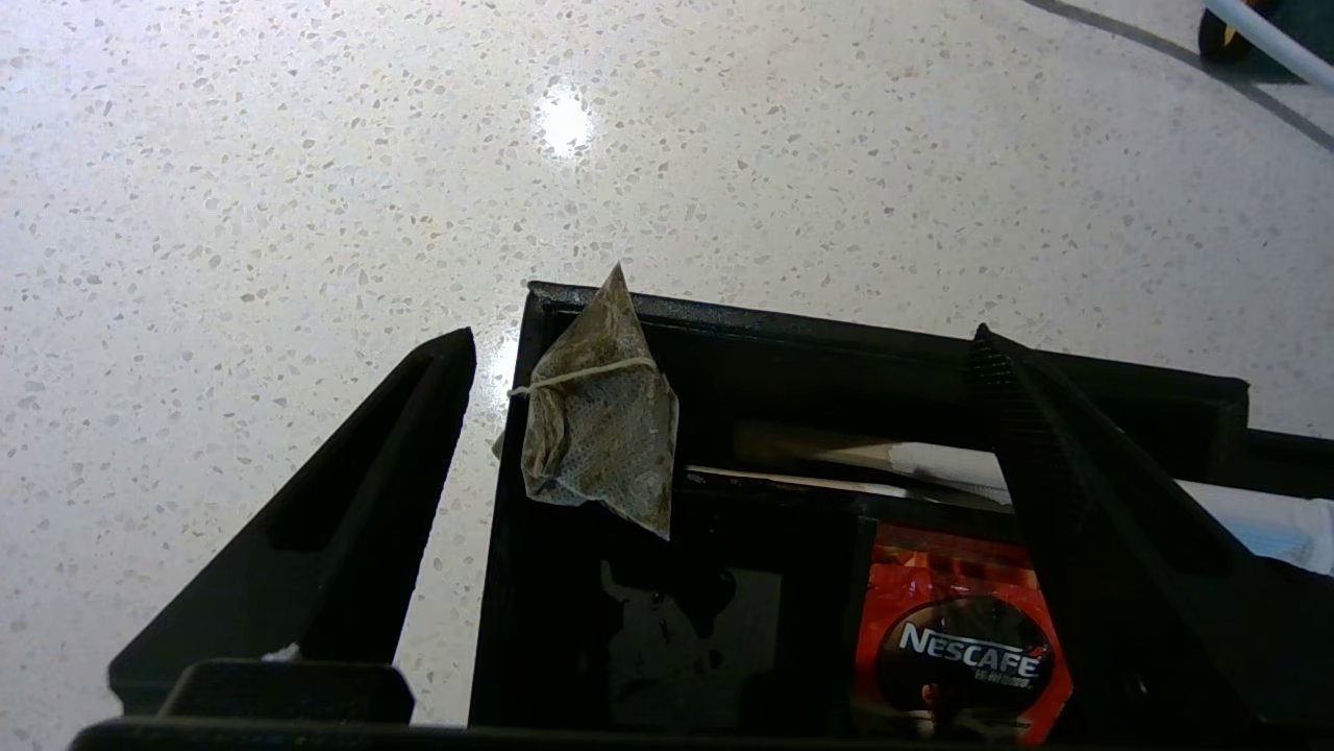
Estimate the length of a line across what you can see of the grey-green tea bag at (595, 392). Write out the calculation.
Actual size ≈ 4.5 cm
Edge pixels: (588, 500), (604, 281)
Apparent size = √((604 - 588)² + (500 - 281)²) = 220 px
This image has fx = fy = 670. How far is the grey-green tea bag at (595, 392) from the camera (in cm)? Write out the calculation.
Depth = focal length × actual size / apparent size = 670 × 4.5 / 220 = 13.7 cm
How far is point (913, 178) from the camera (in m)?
0.27
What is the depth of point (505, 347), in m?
0.24
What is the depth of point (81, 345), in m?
0.23
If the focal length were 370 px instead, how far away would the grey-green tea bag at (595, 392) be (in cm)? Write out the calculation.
Depth = focal length × actual size / apparent size = 370 × 4.5 / 220 = 7.6 cm
